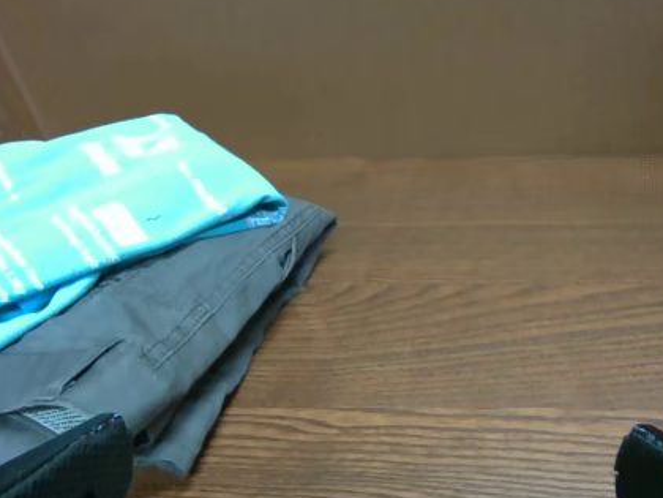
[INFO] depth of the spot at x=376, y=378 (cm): 32
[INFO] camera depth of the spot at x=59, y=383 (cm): 23
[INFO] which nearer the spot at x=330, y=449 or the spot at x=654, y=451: spot at x=654, y=451
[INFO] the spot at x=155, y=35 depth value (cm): 56
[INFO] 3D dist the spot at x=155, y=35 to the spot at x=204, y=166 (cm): 26
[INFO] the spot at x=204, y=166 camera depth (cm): 39
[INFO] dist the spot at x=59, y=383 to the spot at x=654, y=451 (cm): 23
